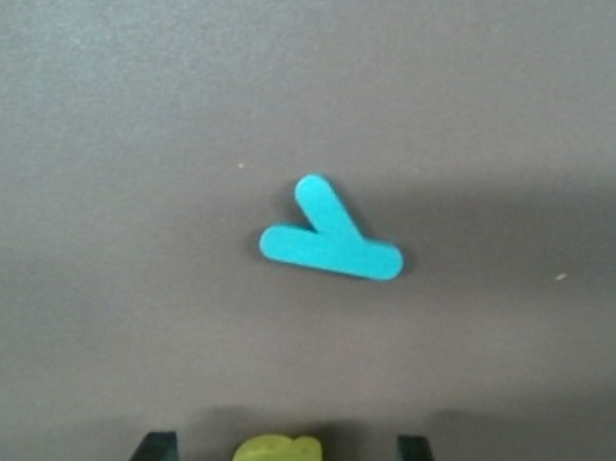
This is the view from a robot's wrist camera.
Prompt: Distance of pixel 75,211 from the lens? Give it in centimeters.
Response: 17.3 cm

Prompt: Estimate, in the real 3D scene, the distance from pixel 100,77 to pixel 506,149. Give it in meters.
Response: 0.103 m

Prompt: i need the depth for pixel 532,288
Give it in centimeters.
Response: 16.7 cm

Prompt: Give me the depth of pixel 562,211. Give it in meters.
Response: 0.164 m

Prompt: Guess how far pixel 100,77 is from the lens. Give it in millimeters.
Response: 167 mm

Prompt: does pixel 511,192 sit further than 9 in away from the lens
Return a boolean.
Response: False

